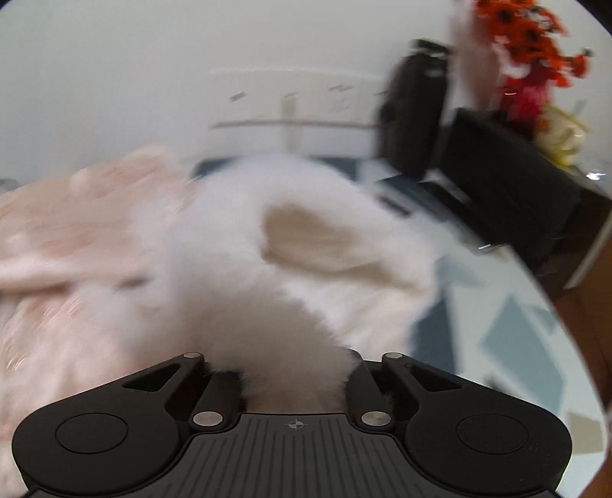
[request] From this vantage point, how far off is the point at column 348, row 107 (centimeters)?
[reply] It's about 42.2 centimeters away.
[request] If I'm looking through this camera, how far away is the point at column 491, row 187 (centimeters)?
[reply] It's roughly 36.4 centimeters from the lens.
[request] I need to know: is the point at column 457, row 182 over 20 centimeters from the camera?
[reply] yes
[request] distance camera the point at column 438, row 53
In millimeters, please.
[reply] 291 millimeters from the camera.
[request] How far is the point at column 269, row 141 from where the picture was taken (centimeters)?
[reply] 45.3 centimeters from the camera.
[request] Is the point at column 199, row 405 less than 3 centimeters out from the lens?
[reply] no
